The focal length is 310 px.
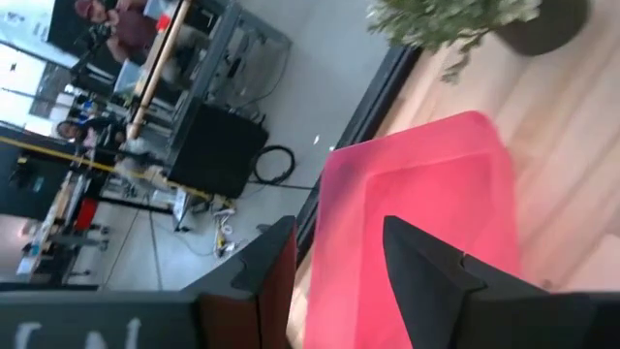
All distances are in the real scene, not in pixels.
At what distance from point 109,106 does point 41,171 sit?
2.283 feet

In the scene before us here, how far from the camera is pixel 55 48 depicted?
10.631 ft

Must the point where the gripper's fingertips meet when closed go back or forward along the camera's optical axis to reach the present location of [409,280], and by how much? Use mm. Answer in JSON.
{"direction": "back", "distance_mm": 27}

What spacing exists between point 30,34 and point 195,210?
2.473 meters

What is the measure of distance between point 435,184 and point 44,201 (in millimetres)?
2864

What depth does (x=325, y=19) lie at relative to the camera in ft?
7.400

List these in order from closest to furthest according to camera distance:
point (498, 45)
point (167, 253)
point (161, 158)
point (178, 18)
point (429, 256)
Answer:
point (429, 256)
point (498, 45)
point (178, 18)
point (161, 158)
point (167, 253)

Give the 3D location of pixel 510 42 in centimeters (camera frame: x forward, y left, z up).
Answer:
(28.7, -18.3, 12.5)

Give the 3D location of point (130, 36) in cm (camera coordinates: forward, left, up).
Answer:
(256.8, 150.8, 116.3)

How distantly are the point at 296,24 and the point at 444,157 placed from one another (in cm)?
256.5

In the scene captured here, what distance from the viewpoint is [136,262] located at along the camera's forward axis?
148.17 inches

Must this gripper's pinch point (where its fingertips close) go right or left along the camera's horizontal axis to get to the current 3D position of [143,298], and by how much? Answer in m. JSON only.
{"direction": "left", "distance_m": 0.030}

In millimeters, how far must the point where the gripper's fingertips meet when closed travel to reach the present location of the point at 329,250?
267

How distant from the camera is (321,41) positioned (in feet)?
7.245

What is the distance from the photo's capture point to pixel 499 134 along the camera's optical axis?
0.980 feet

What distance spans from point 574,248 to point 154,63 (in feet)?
8.578

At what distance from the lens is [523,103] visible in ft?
0.952

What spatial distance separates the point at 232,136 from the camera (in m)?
2.243

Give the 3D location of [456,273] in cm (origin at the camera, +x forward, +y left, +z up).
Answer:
(6.5, -3.0, -2.0)

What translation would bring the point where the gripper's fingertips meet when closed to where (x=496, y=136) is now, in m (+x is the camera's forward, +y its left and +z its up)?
(0.143, -0.139, 0.052)

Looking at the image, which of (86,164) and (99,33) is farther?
(99,33)

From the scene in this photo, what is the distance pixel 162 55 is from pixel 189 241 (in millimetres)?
1585

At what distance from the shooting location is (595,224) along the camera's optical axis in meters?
0.229

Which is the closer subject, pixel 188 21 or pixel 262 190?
pixel 262 190

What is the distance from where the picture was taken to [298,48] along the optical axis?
241.4 cm

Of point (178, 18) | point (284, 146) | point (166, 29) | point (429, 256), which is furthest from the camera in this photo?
point (166, 29)
